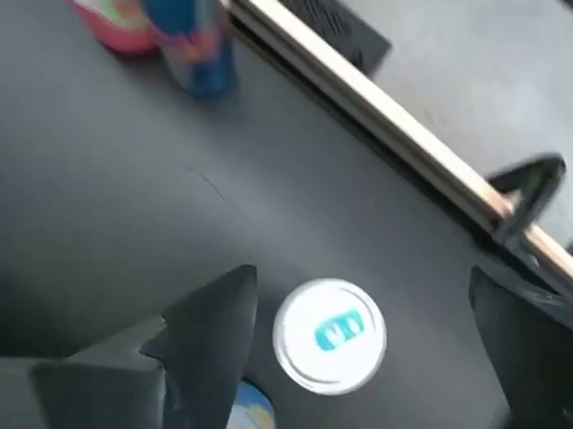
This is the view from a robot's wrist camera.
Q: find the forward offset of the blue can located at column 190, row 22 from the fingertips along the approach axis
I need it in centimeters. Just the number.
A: 16.7
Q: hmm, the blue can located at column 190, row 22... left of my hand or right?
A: left
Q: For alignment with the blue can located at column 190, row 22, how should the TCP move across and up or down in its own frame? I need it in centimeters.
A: left by 9.4, up by 8.6
